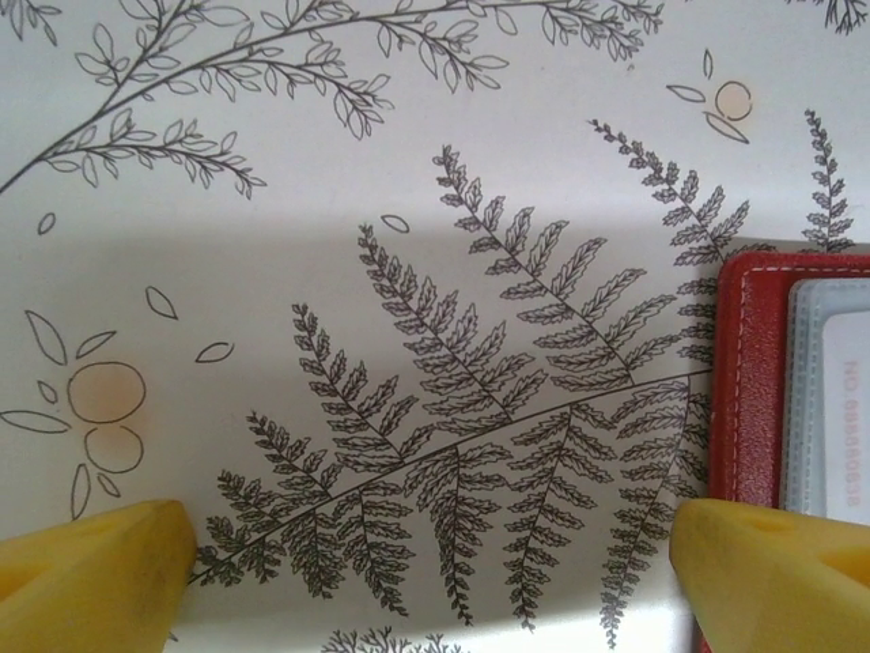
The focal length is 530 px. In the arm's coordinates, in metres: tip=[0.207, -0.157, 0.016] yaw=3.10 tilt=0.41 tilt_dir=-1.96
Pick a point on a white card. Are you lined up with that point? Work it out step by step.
White card: at (844, 336)
Spot straight below the gripper: (444, 507)
Offset right in the picture ≈ 0.073 m
Offset up in the picture ≈ 0.031 m
Picture right, in the arm's axes = (cos(yaw), sin(yaw)) = (cos(3.10), sin(3.10)) = (-0.999, 0.042)
Picture up, in the arm's axes = (-sin(yaw), cos(yaw)) = (-0.042, -0.999)
Move = offset right × picture right + offset up × picture up = 0.073 × (-0.999, 0.042) + 0.031 × (-0.042, -0.999) = (-0.074, -0.028) m
Target = tip + move = (0.207, -0.157) + (-0.074, -0.028) = (0.133, -0.185) m
Distance to move = √((-0.074)² + (-0.028)²) = 0.079 m
Lined up (within 0.02 m)? 0.079 ≥ 0.02, so no
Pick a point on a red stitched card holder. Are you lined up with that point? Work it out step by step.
Red stitched card holder: at (756, 279)
Spot straight below the gripper: (444, 507)
Offset right in the picture ≈ 0.056 m
Offset up in the picture ≈ 0.041 m
Picture right, in the arm's axes = (cos(yaw), sin(yaw)) = (cos(3.10), sin(3.10)) = (-0.999, 0.042)
Picture up, in the arm's axes = (-sin(yaw), cos(yaw)) = (-0.042, -0.999)
Move = offset right × picture right + offset up × picture up = 0.056 × (-0.999, 0.042) + 0.041 × (-0.042, -0.999) = (-0.058, -0.039) m
Target = tip + move = (0.207, -0.157) + (-0.058, -0.039) = (0.149, -0.196) m
Distance to move = √((-0.058)² + (-0.039)²) = 0.070 m
Lined up (within 0.02 m)? 0.070 ≥ 0.02, so no
